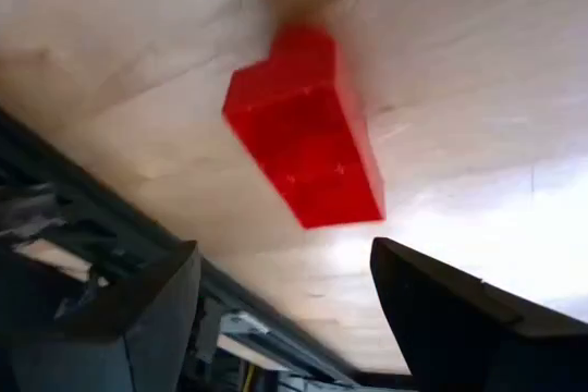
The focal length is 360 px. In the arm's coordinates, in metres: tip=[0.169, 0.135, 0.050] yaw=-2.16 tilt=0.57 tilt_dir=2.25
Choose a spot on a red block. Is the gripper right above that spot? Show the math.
Red block: at (305, 125)
Going straight down, the gripper lands at: (292, 207)
Gap right in the picture ≈ 0.000 m
Gap up in the picture ≈ 0.036 m
Picture right, in the arm's axes = (cos(yaw), sin(yaw)) = (cos(-2.16), sin(-2.16)) = (-0.556, -0.831)
Picture up, in the arm's axes = (-sin(yaw), cos(yaw)) = (0.831, -0.556)
Move = gap right * picture right + gap up * picture up = 0.000 * (-0.556, -0.831) + 0.036 * (0.831, -0.556) = (0.030, -0.020) m
New position = tip + move = (0.169, 0.135) + (0.030, -0.020) = (0.199, 0.115) m
Length of the move = sqrt(0.030^2 + (-0.020)^2) = 0.036 m
Lined up (within 0.02 m)? 0.036 >= 0.02, so no
